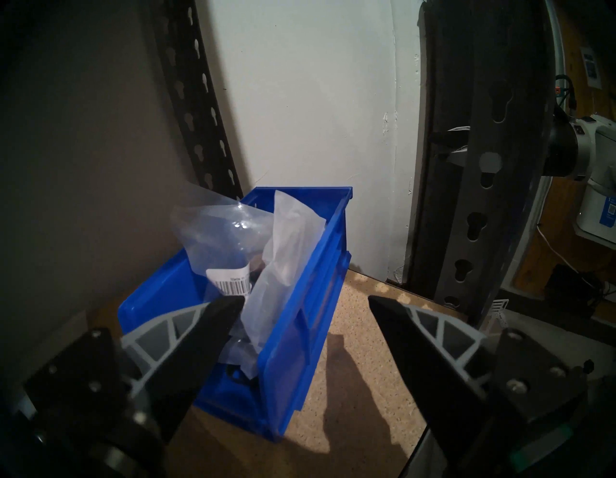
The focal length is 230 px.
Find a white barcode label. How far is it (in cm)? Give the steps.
Pixel: (232, 281)
Edge pixels: (214, 284), (249, 280)
Span in the image = sqrt((249 - 214)^2 + (284 - 280)^2) = 35 px
True span: about 2.1 cm
Depth = focal length * true span / span in the image = 230 * 2.1 / 35 = 13.8 cm
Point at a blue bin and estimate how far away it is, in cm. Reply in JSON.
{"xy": [281, 382], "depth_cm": 10.7}
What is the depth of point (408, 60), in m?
0.615
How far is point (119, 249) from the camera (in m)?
0.249
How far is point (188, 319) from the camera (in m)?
0.089
